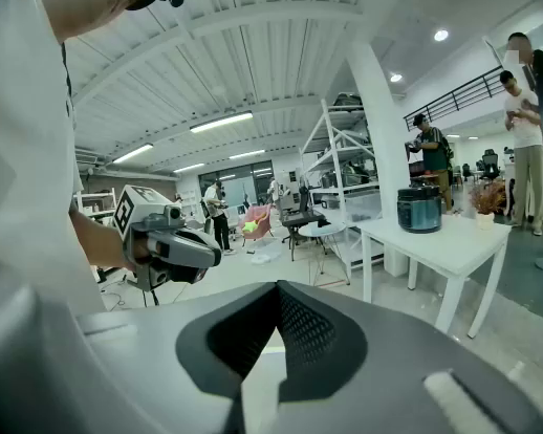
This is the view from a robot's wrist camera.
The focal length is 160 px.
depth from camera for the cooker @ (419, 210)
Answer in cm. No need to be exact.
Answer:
About 63 centimeters.
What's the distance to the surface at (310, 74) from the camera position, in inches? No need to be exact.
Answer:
About 78 inches.
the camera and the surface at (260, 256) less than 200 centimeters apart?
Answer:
No.
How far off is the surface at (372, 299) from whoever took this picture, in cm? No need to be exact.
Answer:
About 125 centimeters.
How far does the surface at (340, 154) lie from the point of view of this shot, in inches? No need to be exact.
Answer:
About 70 inches.
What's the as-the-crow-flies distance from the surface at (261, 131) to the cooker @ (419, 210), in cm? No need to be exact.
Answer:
About 449 centimeters.
